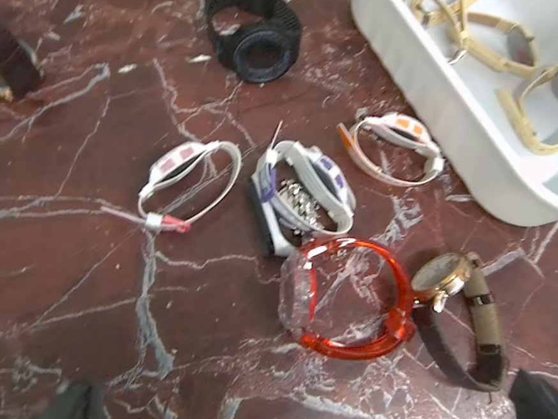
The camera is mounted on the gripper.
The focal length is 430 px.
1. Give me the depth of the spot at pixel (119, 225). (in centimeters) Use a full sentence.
The camera sees the spot at pixel (119, 225) at a depth of 26.3 cm.
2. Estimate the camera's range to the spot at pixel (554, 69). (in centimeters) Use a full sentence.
The camera sees the spot at pixel (554, 69) at a depth of 30.8 cm.
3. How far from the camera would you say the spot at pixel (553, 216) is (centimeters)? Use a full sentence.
The spot at pixel (553, 216) lies at roughly 24.9 cm from the camera.
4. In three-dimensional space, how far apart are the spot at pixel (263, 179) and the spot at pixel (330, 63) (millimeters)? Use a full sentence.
A straight line from the spot at pixel (263, 179) to the spot at pixel (330, 63) would be 117 mm long.
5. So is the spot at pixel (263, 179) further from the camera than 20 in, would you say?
Nope
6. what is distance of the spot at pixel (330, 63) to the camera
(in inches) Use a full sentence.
The spot at pixel (330, 63) lies at roughly 12.4 in from the camera.
